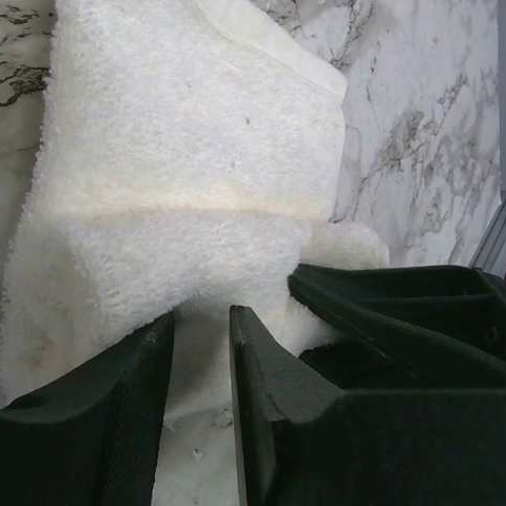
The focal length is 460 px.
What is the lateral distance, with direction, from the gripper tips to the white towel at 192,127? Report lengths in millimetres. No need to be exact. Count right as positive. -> -2
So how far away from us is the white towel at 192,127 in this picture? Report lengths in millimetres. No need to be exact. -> 156
